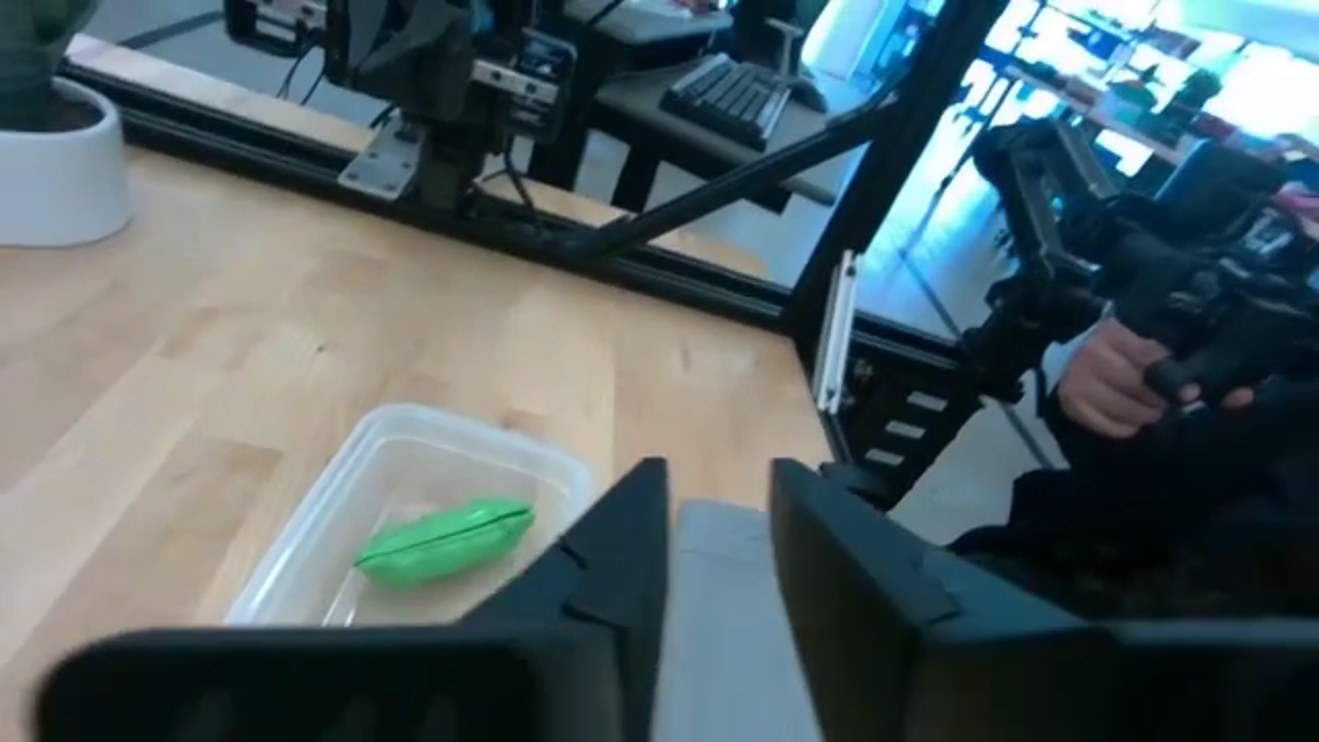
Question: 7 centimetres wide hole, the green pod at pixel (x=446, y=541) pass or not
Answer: yes

